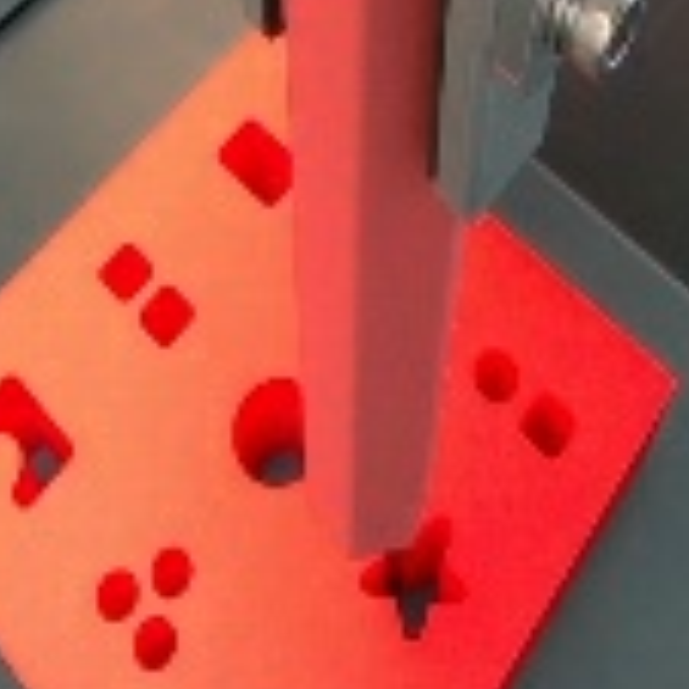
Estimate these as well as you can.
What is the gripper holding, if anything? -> A long pinkish-red bar
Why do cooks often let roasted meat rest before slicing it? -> Resting helps the meat keep more of its juices when it is cut.
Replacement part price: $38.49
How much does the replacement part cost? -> The replacement part costs $38.49.
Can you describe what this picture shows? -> A close view of a long pinkish-red bar held above a flat red-orange board with holes of various shapes, on a grey surface.
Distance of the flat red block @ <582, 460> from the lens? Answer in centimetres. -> It's roughly 36.7 centimeters from the lens.
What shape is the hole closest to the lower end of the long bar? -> A star or cross-like shape
